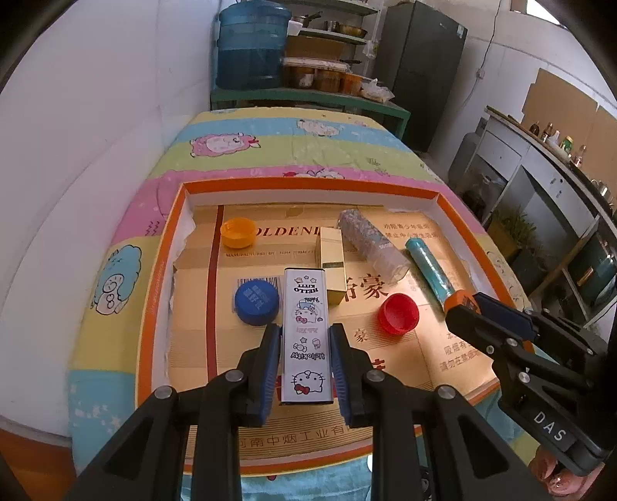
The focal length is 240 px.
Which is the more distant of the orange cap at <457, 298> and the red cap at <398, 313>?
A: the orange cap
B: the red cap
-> B: the red cap
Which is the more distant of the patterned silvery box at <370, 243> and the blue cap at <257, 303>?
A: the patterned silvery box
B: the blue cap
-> A: the patterned silvery box
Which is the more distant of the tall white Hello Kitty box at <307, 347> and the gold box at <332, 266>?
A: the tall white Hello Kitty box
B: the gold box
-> B: the gold box
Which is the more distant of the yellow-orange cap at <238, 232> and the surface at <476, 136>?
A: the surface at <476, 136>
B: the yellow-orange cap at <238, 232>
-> A: the surface at <476, 136>
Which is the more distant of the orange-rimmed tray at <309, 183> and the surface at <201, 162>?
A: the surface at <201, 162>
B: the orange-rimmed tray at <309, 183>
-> A: the surface at <201, 162>
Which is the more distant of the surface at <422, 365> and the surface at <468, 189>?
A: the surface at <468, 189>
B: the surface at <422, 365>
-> A: the surface at <468, 189>
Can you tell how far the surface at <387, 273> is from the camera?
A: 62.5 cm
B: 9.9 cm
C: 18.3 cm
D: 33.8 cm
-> C: 18.3 cm
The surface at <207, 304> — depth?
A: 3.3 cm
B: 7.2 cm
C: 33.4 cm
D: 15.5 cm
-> D: 15.5 cm
